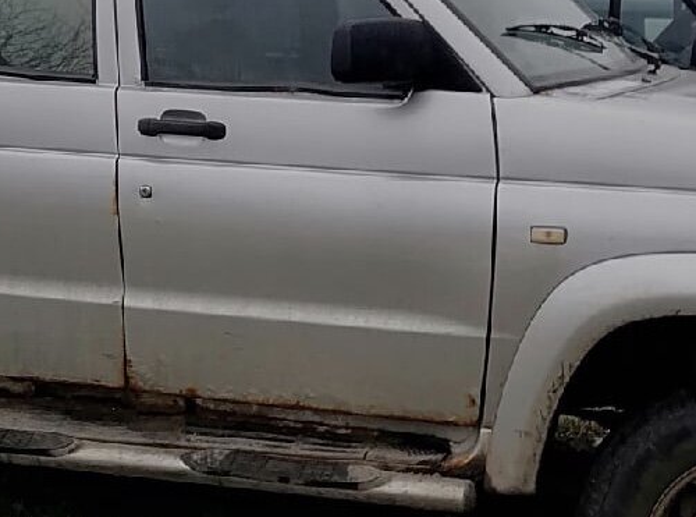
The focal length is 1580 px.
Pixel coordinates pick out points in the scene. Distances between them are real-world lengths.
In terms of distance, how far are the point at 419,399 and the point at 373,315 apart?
25 centimetres

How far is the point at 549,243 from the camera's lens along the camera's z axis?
3.94 meters

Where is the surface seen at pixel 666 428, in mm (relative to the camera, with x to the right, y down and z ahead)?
(793, 424, 3937)

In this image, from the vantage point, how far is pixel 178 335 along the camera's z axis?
4.29 metres

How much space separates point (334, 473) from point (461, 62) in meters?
1.12

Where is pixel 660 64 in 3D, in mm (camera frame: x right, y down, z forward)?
(964, -595, 4953)

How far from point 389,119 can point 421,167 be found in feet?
0.52

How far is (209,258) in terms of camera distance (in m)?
4.22

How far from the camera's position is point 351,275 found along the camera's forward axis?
161 inches

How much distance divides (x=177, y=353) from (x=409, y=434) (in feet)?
2.21

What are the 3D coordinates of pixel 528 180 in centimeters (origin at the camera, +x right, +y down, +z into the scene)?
(45, -19, 399)

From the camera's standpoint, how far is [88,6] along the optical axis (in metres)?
4.41

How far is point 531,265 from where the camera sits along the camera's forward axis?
13.0 ft

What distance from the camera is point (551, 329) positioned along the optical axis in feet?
12.9

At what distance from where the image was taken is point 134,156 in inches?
168

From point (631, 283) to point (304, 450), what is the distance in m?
1.02

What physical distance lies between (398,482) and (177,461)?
62 centimetres

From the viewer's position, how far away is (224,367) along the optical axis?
168 inches
